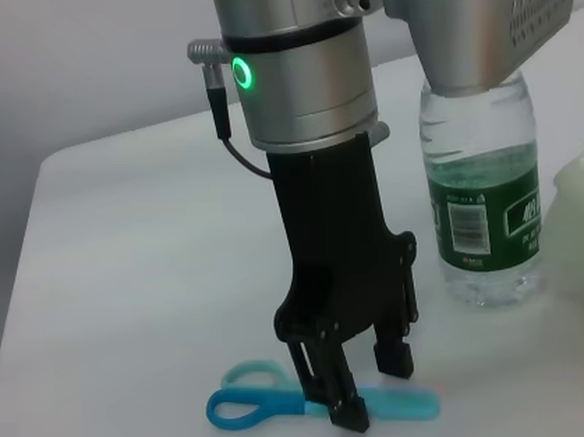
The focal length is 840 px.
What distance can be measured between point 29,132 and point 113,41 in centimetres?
12.0

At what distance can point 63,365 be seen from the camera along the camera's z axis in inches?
20.55

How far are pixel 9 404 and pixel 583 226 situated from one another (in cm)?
34.4

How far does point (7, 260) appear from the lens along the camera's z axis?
87.4cm

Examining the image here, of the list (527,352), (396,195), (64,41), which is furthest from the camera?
(64,41)

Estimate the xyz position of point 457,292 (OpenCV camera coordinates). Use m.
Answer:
(0.096, 0.043, 0.484)

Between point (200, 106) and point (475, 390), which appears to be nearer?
point (475, 390)

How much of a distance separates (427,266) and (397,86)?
0.299 m

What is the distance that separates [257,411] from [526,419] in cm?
13.7

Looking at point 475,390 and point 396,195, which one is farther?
point 396,195

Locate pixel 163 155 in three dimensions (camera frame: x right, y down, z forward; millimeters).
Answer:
(-115, -57, 766)

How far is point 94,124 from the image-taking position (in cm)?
83.3

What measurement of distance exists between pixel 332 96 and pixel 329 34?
24 millimetres

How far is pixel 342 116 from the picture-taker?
0.337 meters

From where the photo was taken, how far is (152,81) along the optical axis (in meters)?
0.829

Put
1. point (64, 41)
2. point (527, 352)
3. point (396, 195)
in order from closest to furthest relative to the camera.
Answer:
1. point (527, 352)
2. point (396, 195)
3. point (64, 41)

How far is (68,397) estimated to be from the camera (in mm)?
493

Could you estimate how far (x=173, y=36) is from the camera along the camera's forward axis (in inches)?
32.02

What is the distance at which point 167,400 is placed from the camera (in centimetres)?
47.2

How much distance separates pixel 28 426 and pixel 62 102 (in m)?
0.413

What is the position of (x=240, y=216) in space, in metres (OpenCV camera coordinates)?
(-0.039, -0.002, 0.638)

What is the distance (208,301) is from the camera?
0.549 m

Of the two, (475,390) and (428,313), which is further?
(428,313)
